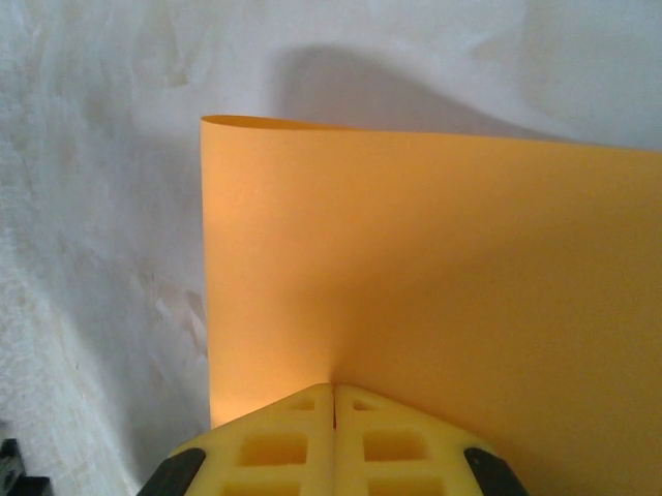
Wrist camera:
By my estimate, pixel [251, 190] is 0.090 metres from the camera.
Between the counter at [104, 166] and pixel [196, 385], the one more in the foreground is pixel [196, 385].
Comparing pixel [123, 430] with pixel [231, 398], the nearer to the camera is pixel [231, 398].
In camera coordinates, pixel [430, 204] has a depth of 0.069 metres.
From the lens, pixel [262, 366] is about 0.101 metres away.
